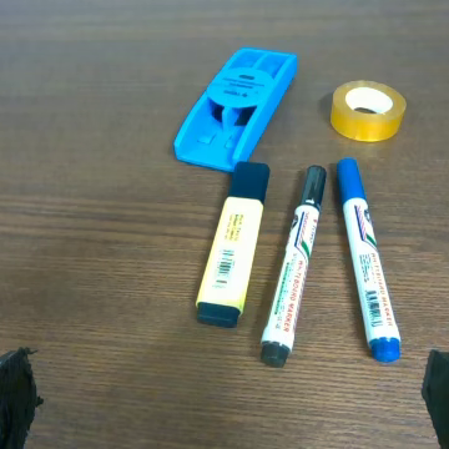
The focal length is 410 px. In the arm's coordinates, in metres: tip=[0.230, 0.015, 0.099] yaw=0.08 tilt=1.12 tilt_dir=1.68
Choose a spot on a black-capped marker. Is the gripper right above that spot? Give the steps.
Black-capped marker: at (292, 265)
Spot straight below the gripper: below the picture
Offset right in the picture ≈ 0.028 m
Offset up in the picture ≈ 0.095 m
Picture right, in the arm's axes = (cos(yaw), sin(yaw)) = (cos(0.08), sin(0.08)) = (0.997, 0.080)
Picture up, in the arm's axes = (-sin(yaw), cos(yaw)) = (-0.080, 0.997)
Move = offset right × picture right + offset up × picture up = 0.028 × (0.997, 0.080) + 0.095 × (-0.080, 0.997) = (0.020, 0.097) m
New position = tip + move = (0.230, 0.015) + (0.020, 0.097) = (0.250, 0.112) m
Length of the move = √(0.020² + 0.097²) = 0.099 m
Lined up (within 0.02 m)? 0.099 ≥ 0.02, so no
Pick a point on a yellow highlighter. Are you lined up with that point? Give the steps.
Yellow highlighter: at (235, 243)
Spot straight below the gripper: below the picture
Offset right in the picture ≈ -0.004 m
Offset up in the picture ≈ 0.107 m
Picture right, in the arm's axes = (cos(yaw), sin(yaw)) = (cos(0.08), sin(0.08)) = (0.997, 0.080)
Picture up, in the arm's axes = (-sin(yaw), cos(yaw)) = (-0.080, 0.997)
Move = offset right × picture right + offset up × picture up = -0.004 × (0.997, 0.080) + 0.107 × (-0.080, 0.997) = (-0.013, 0.106) m
New position = tip + move = (0.230, 0.015) + (-0.013, 0.106) = (0.217, 0.121) m
Length of the move = √((-0.013)² + 0.106²) = 0.107 m
Lined up (within 0.02 m)? 0.107 ≥ 0.02, so no
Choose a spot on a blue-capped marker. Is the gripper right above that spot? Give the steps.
Blue-capped marker: at (366, 260)
Spot straight below the gripper: below the picture
Offset right in the picture ≈ 0.069 m
Offset up in the picture ≈ 0.097 m
Picture right, in the arm's axes = (cos(yaw), sin(yaw)) = (cos(0.08), sin(0.08)) = (0.997, 0.080)
Picture up, in the arm's axes = (-sin(yaw), cos(yaw)) = (-0.080, 0.997)
Move = offset right × picture right + offset up × picture up = 0.069 × (0.997, 0.080) + 0.097 × (-0.080, 0.997) = (0.061, 0.102) m
New position = tip + move = (0.230, 0.015) + (0.061, 0.102) = (0.291, 0.117) m
Length of the move = √(0.061² + 0.102²) = 0.119 m
Lined up (within 0.02 m)? 0.119 ≥ 0.02, so no
